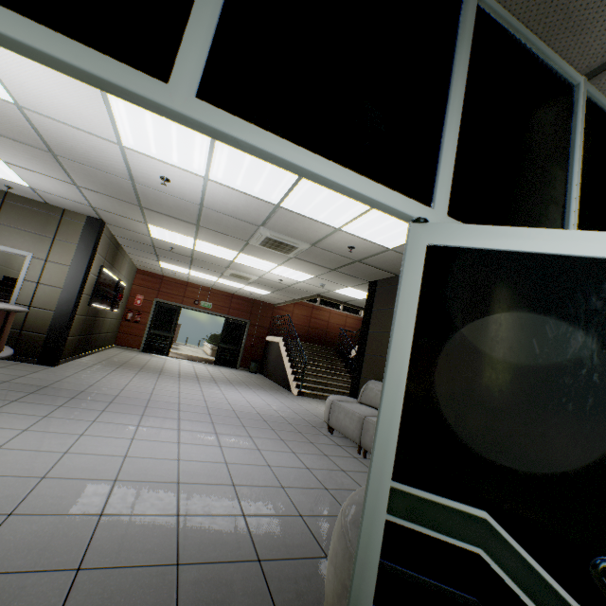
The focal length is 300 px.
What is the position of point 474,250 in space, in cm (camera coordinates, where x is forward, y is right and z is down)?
(119, 68, -21)

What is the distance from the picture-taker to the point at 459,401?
1.10 m

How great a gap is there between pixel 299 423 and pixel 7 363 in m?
5.68

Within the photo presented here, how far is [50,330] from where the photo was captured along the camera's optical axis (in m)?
6.27

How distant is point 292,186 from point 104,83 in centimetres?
300

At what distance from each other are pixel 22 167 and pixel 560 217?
6.96 metres

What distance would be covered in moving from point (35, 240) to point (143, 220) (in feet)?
7.69

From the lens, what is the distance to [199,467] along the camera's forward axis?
3.10 m

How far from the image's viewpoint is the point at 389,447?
1.12m

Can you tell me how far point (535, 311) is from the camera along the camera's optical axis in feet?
3.57

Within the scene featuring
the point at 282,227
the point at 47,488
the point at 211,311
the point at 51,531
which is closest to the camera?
the point at 51,531

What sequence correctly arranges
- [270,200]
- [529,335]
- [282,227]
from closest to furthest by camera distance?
[529,335] → [270,200] → [282,227]

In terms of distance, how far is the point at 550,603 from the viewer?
0.91 meters

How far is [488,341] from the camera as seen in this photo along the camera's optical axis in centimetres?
111

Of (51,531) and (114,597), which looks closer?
(114,597)

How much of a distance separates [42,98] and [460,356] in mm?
4398

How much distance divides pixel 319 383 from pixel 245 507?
801 cm

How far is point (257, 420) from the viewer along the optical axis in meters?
5.41

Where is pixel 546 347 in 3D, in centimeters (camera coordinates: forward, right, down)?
(105, 85, 15)

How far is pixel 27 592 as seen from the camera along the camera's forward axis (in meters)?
1.42

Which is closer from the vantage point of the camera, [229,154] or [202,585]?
[202,585]

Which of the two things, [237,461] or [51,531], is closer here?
[51,531]

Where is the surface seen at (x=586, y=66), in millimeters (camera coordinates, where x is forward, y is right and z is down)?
(1759, 1646, -1371)
